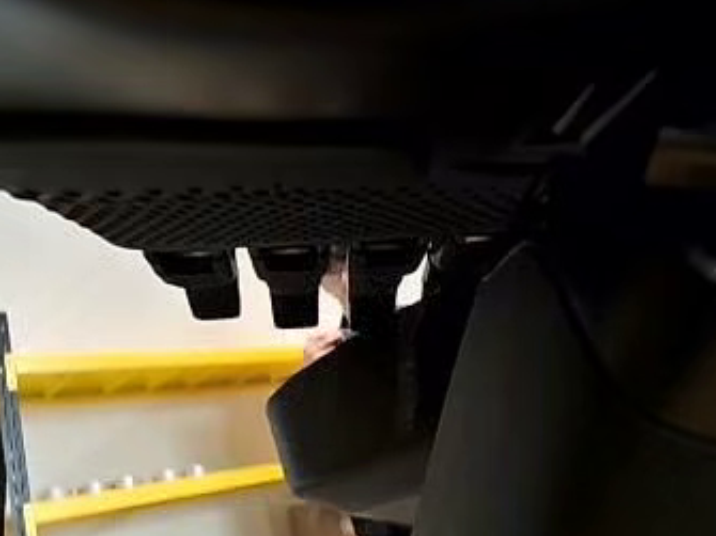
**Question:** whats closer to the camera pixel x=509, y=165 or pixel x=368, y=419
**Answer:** pixel x=509, y=165

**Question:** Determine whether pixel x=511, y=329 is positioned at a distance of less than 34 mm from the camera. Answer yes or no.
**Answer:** no

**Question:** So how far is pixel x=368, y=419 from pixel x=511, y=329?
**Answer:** 90 mm

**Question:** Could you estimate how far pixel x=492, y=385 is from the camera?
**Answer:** 74 mm

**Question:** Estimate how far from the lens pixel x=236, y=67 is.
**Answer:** 66 mm

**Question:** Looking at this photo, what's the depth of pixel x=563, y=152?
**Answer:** 70 mm

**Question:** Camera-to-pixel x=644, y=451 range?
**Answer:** 58 mm

